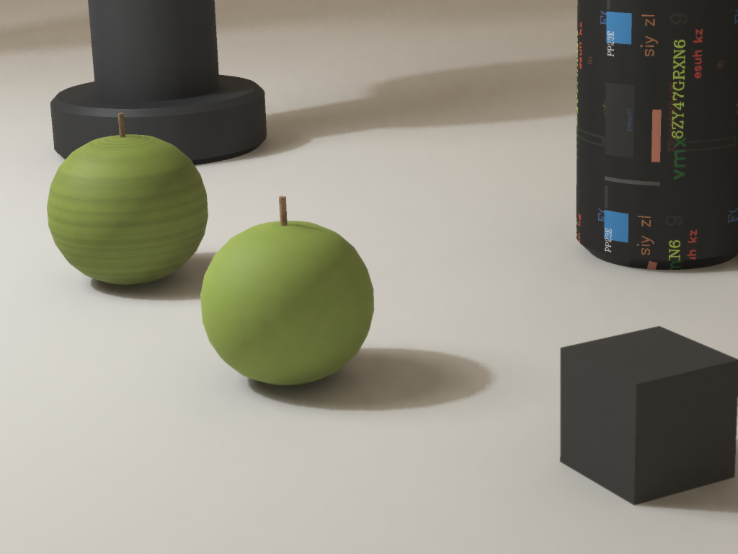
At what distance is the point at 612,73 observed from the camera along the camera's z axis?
66.4 cm

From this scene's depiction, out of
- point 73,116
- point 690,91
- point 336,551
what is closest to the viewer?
point 336,551

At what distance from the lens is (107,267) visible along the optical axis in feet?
2.177

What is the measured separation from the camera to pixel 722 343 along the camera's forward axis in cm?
58.9

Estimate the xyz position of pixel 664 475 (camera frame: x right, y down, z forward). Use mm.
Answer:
(86, 58, 460)

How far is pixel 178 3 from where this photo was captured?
910 mm

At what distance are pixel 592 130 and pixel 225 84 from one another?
13.66 inches

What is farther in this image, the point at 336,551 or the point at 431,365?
the point at 431,365

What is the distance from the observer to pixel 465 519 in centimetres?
45.2

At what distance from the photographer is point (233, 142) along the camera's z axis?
36.31 inches

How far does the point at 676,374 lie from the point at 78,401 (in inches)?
8.45

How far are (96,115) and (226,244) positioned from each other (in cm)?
37.3

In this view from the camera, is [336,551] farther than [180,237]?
No

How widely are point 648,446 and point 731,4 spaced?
0.261m

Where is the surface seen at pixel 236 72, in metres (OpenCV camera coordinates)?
(-0.103, -0.159, 1.230)

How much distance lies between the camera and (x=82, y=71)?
4.125 feet

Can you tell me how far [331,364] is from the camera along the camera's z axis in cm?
54.6
